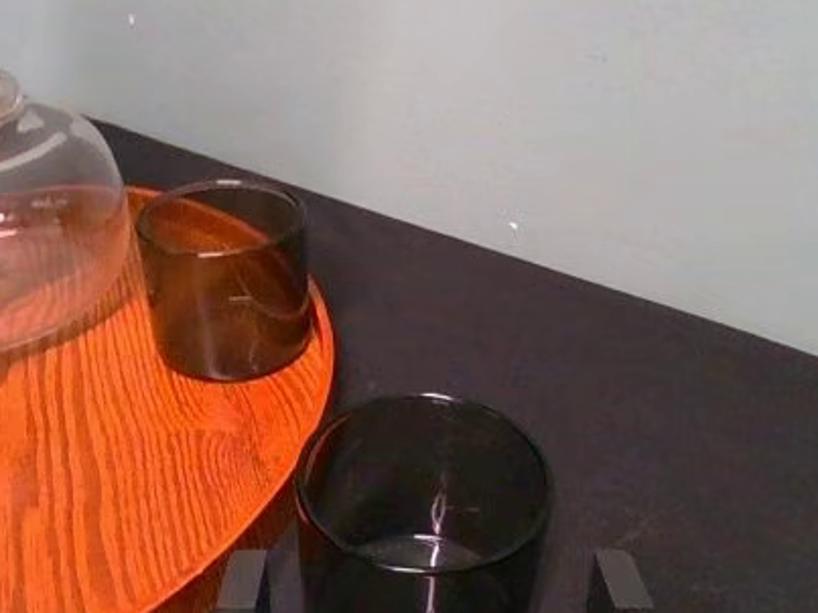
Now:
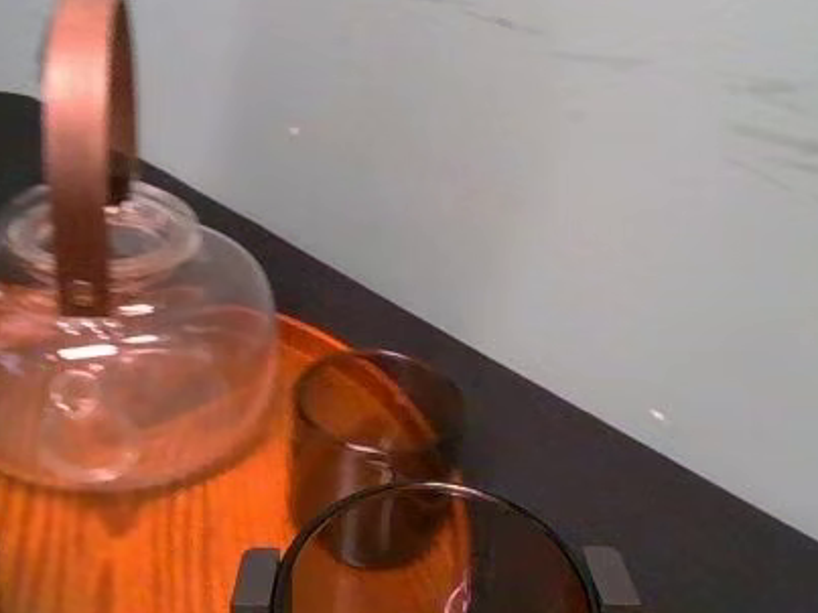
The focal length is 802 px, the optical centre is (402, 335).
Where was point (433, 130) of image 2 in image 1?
out of view
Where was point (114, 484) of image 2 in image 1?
out of view
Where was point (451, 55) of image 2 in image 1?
out of view
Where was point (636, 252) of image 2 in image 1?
[465, 68]
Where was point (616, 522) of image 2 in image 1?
[477, 317]
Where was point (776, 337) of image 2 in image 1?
[600, 121]
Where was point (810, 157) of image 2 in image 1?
out of view
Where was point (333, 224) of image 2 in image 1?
[188, 108]
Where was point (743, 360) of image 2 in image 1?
[577, 151]
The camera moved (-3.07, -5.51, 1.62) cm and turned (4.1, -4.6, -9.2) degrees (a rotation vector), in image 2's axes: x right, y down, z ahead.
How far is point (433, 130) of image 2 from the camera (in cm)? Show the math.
In image 1: out of view, so can't triangulate
Estimated depth ≈ 44.8 cm
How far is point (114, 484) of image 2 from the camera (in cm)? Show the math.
In image 1: out of view, so can't triangulate
Estimated depth ≈ 30.4 cm
